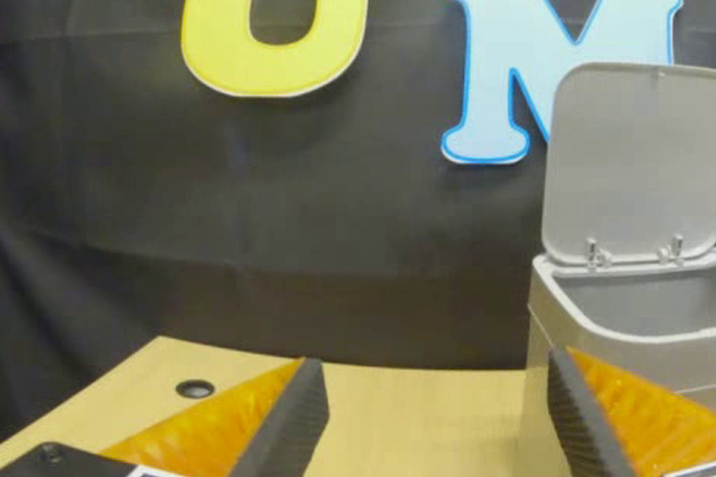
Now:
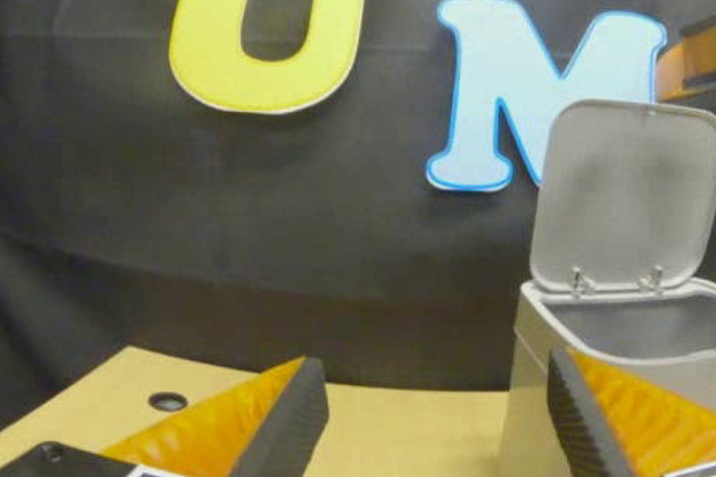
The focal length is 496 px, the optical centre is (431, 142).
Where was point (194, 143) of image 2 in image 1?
[212, 131]
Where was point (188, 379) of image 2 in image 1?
[215, 367]
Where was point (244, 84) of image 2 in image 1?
[256, 69]
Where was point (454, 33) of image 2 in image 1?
[462, 5]
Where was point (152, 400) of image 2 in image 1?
[180, 387]
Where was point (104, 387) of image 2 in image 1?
[133, 378]
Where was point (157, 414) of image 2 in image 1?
[176, 405]
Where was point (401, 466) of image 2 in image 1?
[422, 448]
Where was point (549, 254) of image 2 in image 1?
[561, 226]
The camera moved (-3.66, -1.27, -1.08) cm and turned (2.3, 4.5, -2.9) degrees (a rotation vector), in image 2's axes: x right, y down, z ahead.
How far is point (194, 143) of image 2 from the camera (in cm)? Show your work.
Same point in image 1: (212, 131)
Lens distortion: too large to triangulate
Depth ≈ 74.7 cm
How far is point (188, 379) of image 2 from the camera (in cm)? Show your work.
Same point in image 1: (215, 367)
Lens distortion: too large to triangulate
Depth ≈ 68.5 cm
